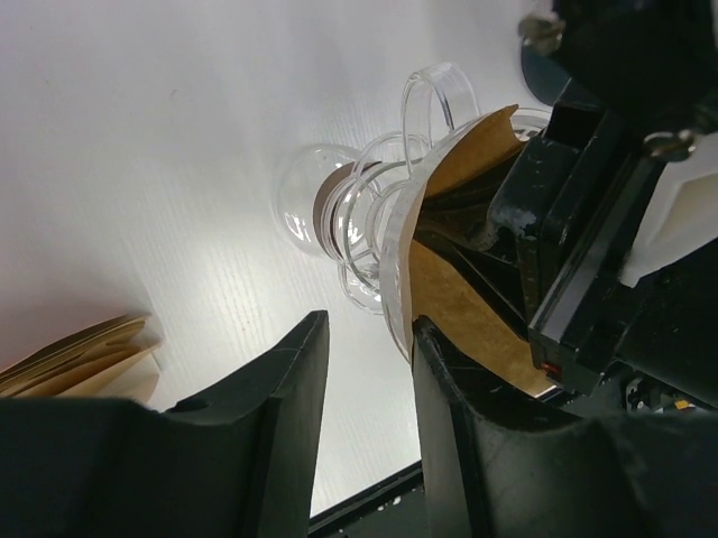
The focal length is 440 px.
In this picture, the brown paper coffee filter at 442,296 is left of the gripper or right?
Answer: Right.
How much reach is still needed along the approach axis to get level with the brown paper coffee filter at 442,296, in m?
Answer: 0.024 m.
